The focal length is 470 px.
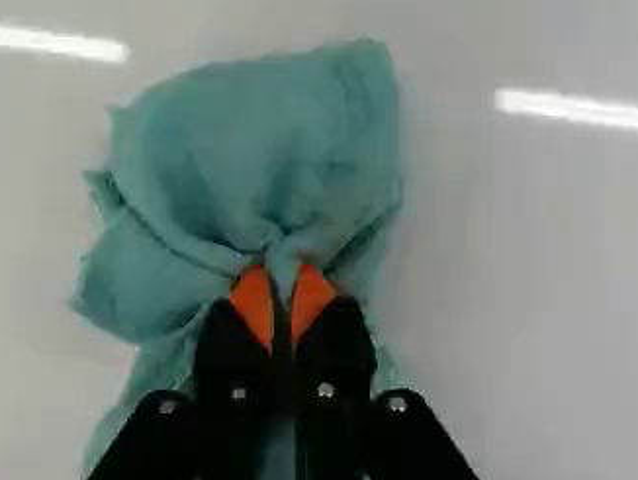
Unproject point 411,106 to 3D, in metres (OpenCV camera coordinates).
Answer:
(0.044, -0.064, 0.224)

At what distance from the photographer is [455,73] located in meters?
0.226

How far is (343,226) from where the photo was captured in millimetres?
177

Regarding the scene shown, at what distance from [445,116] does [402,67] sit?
0.031 metres

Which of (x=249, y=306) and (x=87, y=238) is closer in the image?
(x=249, y=306)

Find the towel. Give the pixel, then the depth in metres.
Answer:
(261, 157), 0.176 metres

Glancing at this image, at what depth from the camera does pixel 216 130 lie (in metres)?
0.176

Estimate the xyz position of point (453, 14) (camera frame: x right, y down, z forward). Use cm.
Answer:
(6.6, -11.1, 22.8)

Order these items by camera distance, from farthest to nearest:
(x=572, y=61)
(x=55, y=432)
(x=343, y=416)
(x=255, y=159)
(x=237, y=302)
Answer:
(x=572, y=61) → (x=55, y=432) → (x=255, y=159) → (x=237, y=302) → (x=343, y=416)

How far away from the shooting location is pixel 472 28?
0.747 ft

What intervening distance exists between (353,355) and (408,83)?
0.145 m

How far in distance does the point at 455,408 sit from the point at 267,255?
109 mm

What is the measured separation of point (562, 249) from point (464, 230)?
0.044 m

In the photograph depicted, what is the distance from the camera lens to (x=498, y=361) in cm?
21.6

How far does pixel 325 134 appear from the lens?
0.183 m

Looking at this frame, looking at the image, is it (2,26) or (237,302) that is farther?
(2,26)

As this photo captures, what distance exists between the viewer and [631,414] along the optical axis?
0.715ft

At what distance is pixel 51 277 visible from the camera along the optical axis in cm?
20.6
